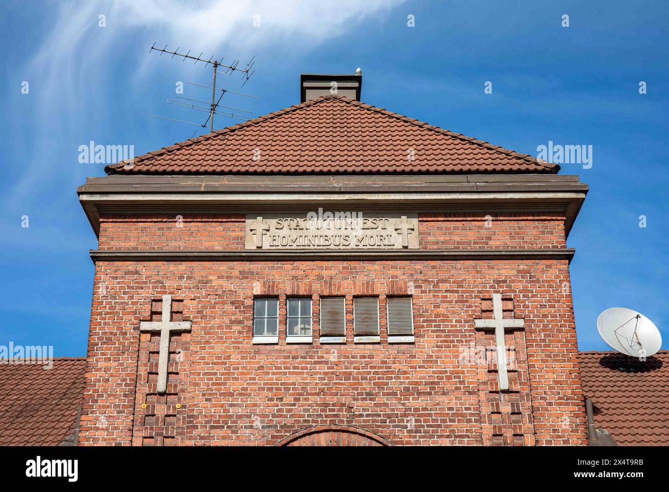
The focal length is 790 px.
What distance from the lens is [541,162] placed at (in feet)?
52.2

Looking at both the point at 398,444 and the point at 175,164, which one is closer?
the point at 398,444

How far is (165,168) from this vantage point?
15.8 metres

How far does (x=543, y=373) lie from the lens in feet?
46.3

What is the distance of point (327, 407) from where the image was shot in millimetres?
13797

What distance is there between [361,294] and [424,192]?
91.8 inches

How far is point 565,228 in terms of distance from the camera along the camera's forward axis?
53.8 ft

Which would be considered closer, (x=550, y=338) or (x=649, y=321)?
(x=550, y=338)

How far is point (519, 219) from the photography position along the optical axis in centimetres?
1527

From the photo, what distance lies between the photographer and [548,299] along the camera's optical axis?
14648mm

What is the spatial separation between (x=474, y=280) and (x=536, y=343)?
160 cm

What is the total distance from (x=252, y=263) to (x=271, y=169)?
6.74 feet

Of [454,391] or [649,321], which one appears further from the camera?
[649,321]

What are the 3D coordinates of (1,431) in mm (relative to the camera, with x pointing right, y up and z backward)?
(-6529, -3635, -15422)

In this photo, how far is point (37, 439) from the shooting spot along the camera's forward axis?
1502 cm

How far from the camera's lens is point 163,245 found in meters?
15.0

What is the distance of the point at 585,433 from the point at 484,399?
6.03 ft

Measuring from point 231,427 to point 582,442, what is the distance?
609 cm

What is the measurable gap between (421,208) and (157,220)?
5.10 metres

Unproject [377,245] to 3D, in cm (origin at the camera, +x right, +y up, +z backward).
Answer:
(83, 1, -1497)
